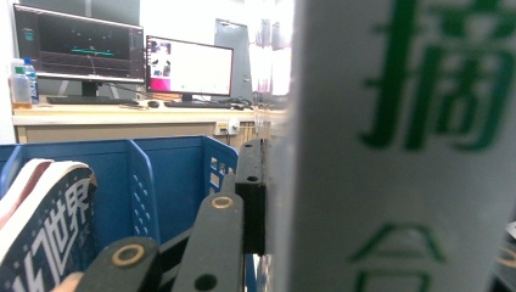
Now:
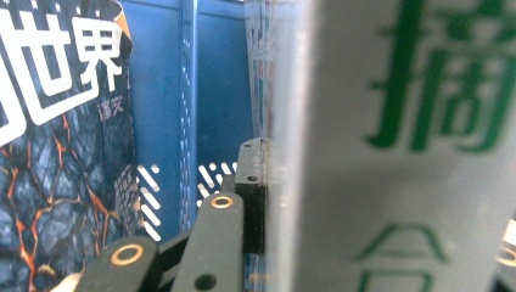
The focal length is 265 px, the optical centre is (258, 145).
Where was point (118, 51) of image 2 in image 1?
[86, 194]
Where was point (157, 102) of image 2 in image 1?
[113, 217]
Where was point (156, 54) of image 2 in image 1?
[111, 184]
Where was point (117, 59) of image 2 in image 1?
[85, 199]
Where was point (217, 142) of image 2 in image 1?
[161, 233]
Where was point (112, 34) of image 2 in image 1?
[83, 186]
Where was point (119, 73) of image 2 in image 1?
[87, 207]
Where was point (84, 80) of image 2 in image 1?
[71, 228]
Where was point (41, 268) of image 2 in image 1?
out of view
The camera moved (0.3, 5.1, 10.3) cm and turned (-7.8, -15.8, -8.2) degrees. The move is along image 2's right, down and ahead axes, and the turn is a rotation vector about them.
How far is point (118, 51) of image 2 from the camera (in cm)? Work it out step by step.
Same point in image 1: (86, 194)
Lens distortion: small
Corrected for the turn = (86, 194) rotated by (7.8, 15.8, 8.2) degrees = (175, 137)
Parallax in y = 137 - 51 = 86 px
Pixels from centre = 137 - 145 = -8 px
Depth = (focal length * move down - pixels from centre * move ahead) / parallax = (265 * 5.1 - (-8) * 10.3) / 86 = (1351.5 - (-82.4)) / 86 = 1433.9 / 86 = 16.7 cm
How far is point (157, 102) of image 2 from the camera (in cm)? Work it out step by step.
Same point in image 1: (113, 217)
Lens distortion: small
Corrected for the turn = (113, 217) rotated by (7.8, 15.8, 8.2) degrees = (194, 160)
Parallax in y = 160 - 102 = 58 px
Pixels from centre = 160 - 145 = 15 px
Depth = (focal length * move down - pixels from centre * move ahead) / parallax = (265 * 5.1 - 15 * 10.3) / 58 = (1351.5 - 154.5) / 58 = 1197 / 58 = 20.6 cm
